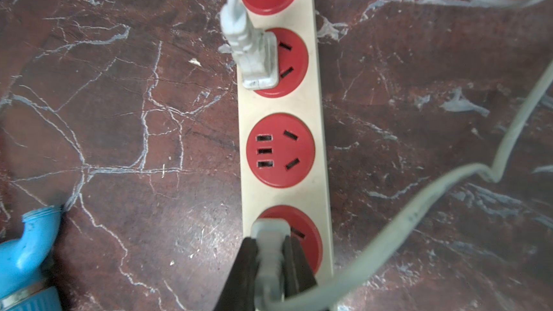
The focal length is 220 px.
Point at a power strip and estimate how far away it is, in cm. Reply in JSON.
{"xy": [305, 196], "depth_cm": 11.4}
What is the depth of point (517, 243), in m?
0.123
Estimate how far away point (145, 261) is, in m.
0.159
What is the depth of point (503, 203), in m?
0.126
